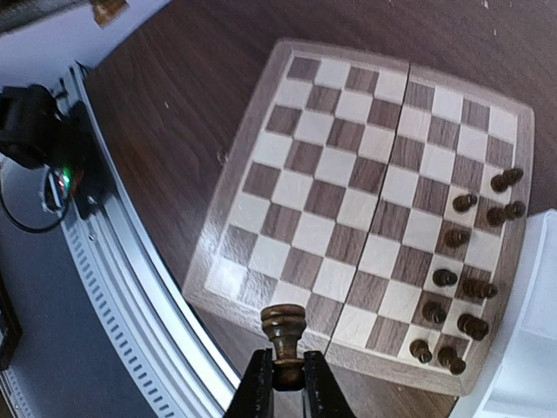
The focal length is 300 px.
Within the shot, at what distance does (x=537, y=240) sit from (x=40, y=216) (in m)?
0.629

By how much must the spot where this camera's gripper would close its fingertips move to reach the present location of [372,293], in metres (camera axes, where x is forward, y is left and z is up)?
(0.134, -0.071, -0.016)

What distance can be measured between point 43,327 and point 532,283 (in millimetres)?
609

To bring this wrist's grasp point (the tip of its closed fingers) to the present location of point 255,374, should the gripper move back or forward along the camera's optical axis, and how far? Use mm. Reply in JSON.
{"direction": "back", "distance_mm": 17}

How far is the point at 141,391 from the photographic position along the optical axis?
0.275 metres

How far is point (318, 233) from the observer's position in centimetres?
24.4

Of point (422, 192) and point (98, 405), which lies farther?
point (98, 405)

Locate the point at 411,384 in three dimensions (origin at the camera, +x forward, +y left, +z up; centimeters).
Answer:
(20.4, -10.9, -15.1)

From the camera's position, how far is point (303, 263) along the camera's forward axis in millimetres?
243

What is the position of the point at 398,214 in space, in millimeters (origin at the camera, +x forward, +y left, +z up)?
(233, -96, -7)

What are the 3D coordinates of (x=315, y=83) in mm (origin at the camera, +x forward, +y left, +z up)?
(270, -32, 120)

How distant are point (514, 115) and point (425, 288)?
19.5 centimetres

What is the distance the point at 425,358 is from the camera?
0.183 meters

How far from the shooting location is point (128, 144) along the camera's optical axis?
340mm

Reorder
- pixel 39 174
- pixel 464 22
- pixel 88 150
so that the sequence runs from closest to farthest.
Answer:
pixel 464 22
pixel 88 150
pixel 39 174

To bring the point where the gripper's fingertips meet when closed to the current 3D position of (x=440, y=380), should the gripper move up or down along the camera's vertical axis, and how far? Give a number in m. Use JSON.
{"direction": "down", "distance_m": 0.095}

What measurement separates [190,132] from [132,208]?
11.2 centimetres

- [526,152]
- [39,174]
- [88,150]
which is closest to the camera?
[526,152]

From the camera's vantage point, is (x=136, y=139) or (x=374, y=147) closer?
(x=374, y=147)

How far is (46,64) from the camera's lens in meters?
0.370

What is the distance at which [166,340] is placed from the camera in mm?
282

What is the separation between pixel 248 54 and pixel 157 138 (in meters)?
0.149

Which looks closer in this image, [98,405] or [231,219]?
[231,219]

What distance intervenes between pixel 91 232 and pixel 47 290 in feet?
0.465

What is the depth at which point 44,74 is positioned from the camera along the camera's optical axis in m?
0.384

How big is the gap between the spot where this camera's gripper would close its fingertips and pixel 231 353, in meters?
0.203

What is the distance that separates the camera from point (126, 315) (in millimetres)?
296
